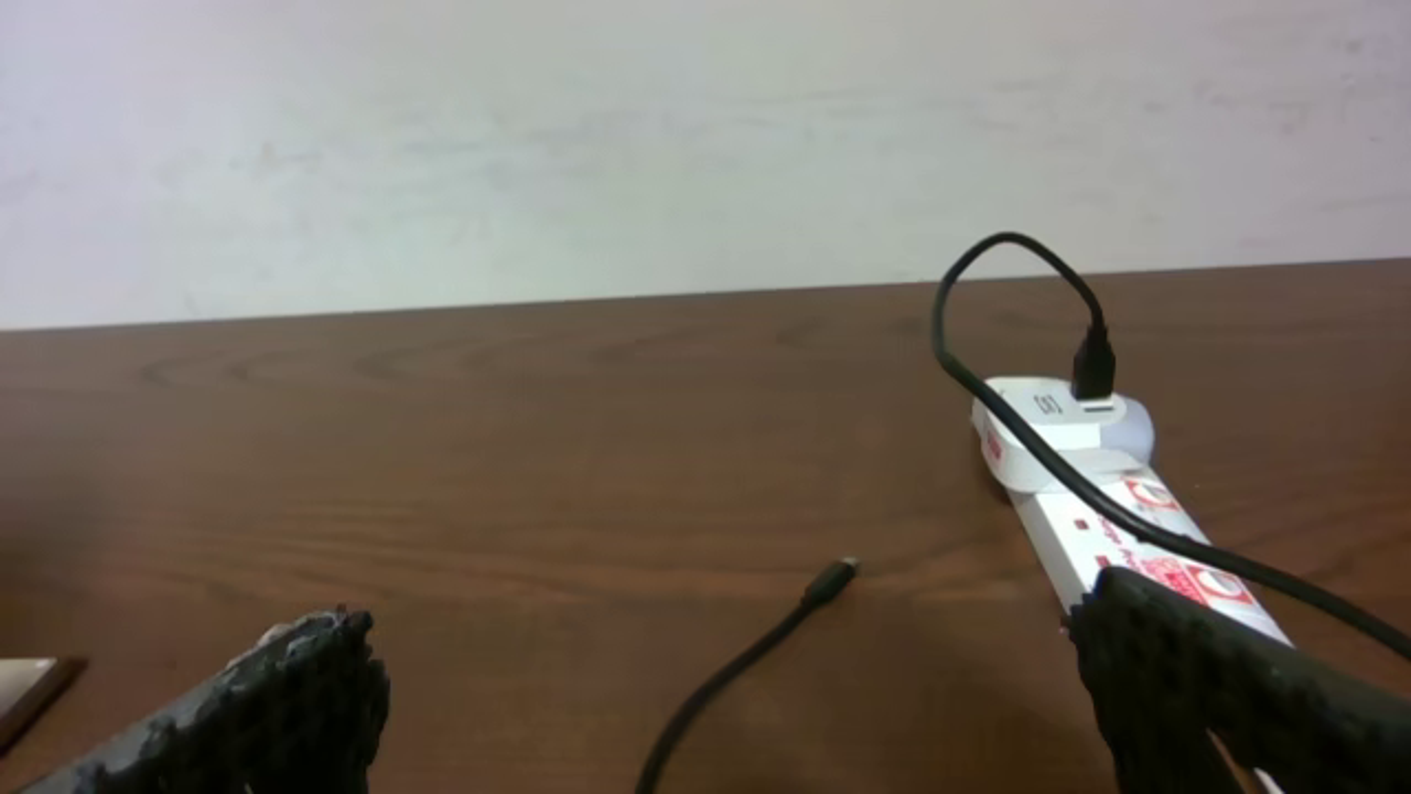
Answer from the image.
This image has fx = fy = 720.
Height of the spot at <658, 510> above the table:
0.0 inches
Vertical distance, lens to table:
9.6 inches
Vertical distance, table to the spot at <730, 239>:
1.7 inches
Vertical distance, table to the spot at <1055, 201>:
2.3 inches
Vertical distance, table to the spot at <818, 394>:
0.0 inches
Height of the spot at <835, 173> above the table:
3.6 inches
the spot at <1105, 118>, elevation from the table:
4.7 inches
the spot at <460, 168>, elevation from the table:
4.6 inches
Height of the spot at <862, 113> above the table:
5.3 inches
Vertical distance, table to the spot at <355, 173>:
4.7 inches
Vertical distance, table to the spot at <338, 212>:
3.5 inches
